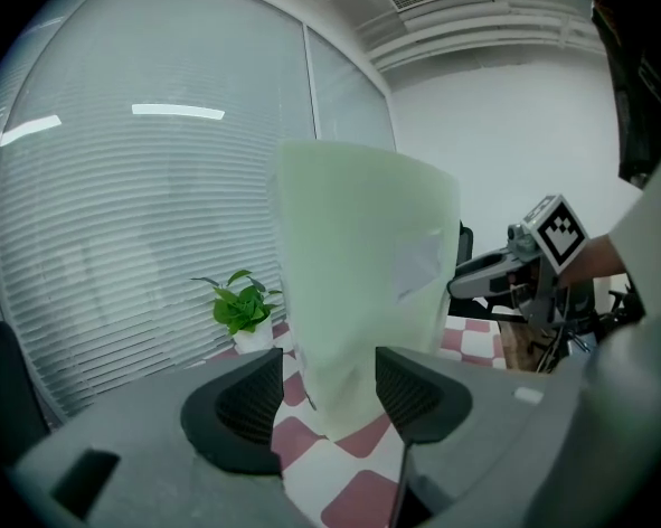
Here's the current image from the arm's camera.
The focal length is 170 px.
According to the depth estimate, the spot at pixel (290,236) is 4.1 inches from the camera.
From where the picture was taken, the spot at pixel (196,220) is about 14.6 inches away.
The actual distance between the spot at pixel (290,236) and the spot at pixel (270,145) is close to 23.8 inches.
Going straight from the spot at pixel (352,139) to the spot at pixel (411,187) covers 40.7 inches.
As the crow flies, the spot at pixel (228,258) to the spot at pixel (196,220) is 5.5 inches.
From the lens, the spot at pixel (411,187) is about 4.8 inches away.
